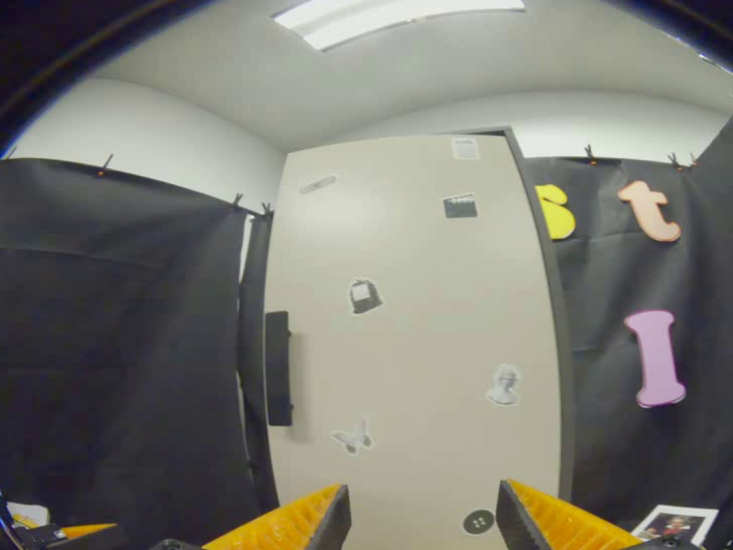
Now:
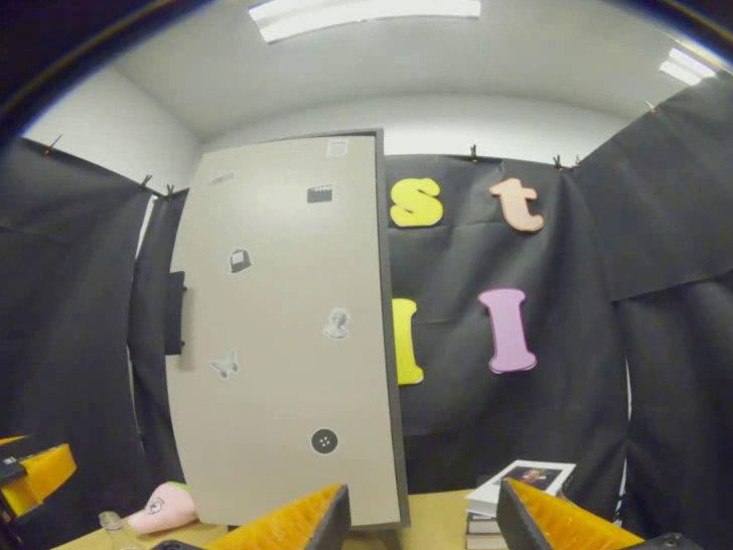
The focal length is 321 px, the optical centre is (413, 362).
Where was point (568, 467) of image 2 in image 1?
[711, 514]
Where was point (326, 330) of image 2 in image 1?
[489, 394]
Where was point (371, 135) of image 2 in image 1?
[499, 134]
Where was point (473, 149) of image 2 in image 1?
[588, 150]
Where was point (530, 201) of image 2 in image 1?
[661, 207]
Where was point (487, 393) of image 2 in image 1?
[633, 431]
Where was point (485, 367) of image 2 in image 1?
[633, 401]
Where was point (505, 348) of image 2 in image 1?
[654, 378]
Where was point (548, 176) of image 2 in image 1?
[671, 177]
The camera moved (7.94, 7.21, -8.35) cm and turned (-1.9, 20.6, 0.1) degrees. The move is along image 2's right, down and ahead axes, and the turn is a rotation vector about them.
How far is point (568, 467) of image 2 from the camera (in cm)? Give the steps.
Same point in image 1: (711, 514)
Lens distortion: too large to triangulate
Depth ≈ 65.6 cm
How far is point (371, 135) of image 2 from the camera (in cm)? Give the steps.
Same point in image 1: (499, 134)
Lens distortion: too large to triangulate
Depth ≈ 47.9 cm
